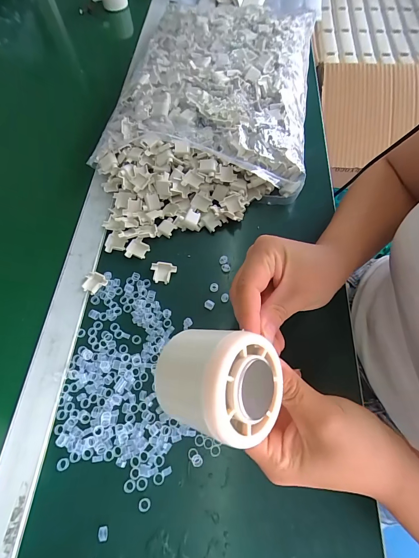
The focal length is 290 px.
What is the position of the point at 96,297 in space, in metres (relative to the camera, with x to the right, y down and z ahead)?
(-0.132, 0.020, 0.343)

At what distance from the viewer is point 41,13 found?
0.831 m

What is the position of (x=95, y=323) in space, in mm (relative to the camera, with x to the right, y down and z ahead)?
(-128, 48, 331)

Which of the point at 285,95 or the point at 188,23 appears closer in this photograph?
the point at 285,95

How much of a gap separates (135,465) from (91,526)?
54 mm

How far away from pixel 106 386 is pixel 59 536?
0.387 feet

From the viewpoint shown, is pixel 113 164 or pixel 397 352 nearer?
pixel 397 352

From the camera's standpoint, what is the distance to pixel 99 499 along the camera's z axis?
27.0cm

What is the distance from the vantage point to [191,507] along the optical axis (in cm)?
26.9

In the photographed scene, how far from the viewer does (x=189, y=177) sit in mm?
378

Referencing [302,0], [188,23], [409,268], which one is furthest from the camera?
[302,0]

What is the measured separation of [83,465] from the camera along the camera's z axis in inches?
10.98

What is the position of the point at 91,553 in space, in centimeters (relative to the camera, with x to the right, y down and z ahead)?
(-9.6, 22.2, 25.6)

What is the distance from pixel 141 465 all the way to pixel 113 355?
0.103 m

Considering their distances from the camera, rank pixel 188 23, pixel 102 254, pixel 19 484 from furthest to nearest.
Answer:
pixel 188 23 → pixel 102 254 → pixel 19 484

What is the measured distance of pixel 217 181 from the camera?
0.380 meters

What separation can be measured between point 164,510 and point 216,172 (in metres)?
0.356

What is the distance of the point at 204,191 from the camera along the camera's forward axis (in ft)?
1.262

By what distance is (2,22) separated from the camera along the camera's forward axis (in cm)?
66.2

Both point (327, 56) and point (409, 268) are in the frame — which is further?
point (327, 56)

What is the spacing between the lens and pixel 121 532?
262 mm

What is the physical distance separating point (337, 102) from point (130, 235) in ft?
1.634

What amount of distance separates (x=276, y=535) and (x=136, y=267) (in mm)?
284
